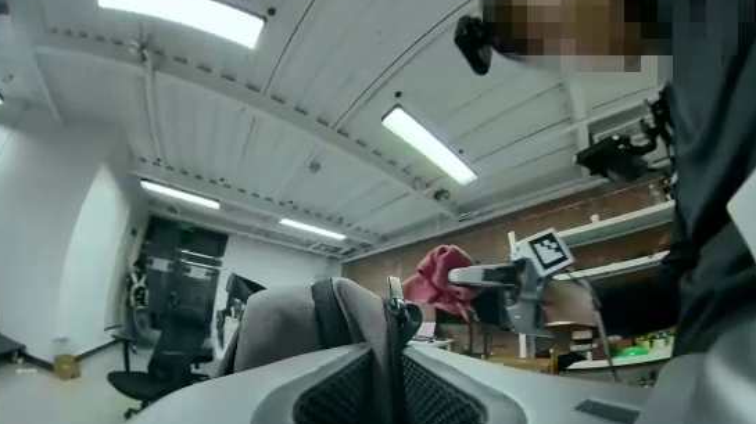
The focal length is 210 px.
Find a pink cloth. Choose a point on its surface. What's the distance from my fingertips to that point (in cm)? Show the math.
Where the fingertips would meet: at (397, 340), depth ≈ 11.0 cm
Pink cloth: at (429, 287), depth ≈ 35.6 cm
Forward = object depth - fingertip depth = 35.6 - 11.0 = 24.6 cm
Right of the fingertips ≈ 7.2 cm
Down from the fingertips ≈ 2.3 cm
Straight-line distance = sqrt(forward^2 + right^2 + down^2) = sqrt(24.6^2 + 7.2^2 + 2.3^2) = 25.7 cm
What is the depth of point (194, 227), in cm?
349.8
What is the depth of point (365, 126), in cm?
201.0
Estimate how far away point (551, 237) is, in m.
0.28
